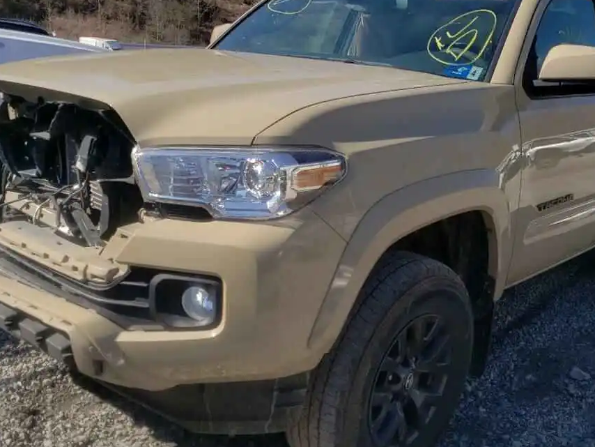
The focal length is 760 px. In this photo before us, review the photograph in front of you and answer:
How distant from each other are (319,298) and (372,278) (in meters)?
0.36

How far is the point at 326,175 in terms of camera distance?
7.22ft

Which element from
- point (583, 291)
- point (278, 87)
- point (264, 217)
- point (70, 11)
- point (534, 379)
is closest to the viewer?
point (264, 217)

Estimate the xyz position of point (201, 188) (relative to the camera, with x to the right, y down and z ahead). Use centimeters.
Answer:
(-27, -10, 217)

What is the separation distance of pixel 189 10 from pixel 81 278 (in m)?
51.9

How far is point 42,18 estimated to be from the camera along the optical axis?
156ft

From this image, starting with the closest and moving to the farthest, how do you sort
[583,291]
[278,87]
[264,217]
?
[264,217] < [278,87] < [583,291]

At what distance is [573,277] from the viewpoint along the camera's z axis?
17.7ft

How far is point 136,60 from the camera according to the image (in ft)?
10.00

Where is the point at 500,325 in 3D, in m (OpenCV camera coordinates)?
(1.17, 0.59, 4.37)

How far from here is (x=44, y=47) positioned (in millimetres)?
5234

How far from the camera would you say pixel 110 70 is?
108 inches

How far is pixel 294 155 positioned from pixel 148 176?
0.43 m

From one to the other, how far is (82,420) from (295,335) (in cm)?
132

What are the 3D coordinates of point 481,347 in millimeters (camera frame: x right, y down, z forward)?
(789, 531, 3234)

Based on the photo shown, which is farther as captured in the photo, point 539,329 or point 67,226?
point 539,329

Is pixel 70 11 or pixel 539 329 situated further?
pixel 70 11

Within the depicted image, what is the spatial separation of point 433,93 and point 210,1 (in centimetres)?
5437

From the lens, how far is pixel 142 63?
2.96 metres

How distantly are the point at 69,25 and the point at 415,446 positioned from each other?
47170 mm

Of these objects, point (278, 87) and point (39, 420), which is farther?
point (39, 420)

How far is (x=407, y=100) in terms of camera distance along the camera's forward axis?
258 centimetres

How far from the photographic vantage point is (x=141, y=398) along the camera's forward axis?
249 centimetres
